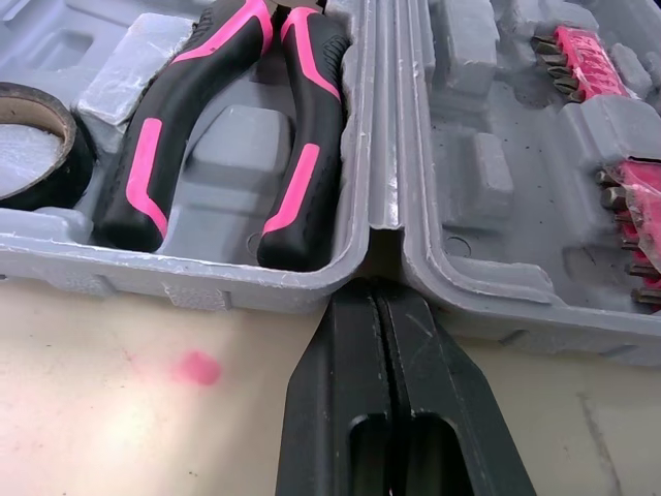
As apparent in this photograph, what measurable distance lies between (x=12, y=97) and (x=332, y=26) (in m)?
0.092

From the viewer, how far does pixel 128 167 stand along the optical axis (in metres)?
0.088

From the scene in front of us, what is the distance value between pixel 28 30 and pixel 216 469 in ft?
0.446

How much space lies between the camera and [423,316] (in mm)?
75

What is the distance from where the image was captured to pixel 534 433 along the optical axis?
0.290ft

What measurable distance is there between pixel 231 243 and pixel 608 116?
0.116 meters

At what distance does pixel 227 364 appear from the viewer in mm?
88

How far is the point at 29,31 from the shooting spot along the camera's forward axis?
0.120 meters

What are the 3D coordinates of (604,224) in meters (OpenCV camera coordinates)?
(0.073, -0.007, 0.111)

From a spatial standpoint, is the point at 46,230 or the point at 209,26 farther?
the point at 209,26

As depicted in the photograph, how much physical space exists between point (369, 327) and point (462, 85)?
0.328ft

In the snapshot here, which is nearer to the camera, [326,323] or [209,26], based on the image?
[326,323]

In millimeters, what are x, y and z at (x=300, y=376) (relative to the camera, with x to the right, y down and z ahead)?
(-6, 21, 67)

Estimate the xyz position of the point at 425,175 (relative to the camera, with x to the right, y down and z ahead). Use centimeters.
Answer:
(2.0, -1.7, 9.3)

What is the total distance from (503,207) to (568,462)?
61mm

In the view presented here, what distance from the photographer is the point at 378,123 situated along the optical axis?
0.333 feet

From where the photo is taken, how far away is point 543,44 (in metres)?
0.153

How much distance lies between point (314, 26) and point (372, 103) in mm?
40

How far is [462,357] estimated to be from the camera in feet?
0.227

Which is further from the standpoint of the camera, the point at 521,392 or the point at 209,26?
the point at 209,26

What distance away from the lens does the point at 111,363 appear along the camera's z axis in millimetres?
85
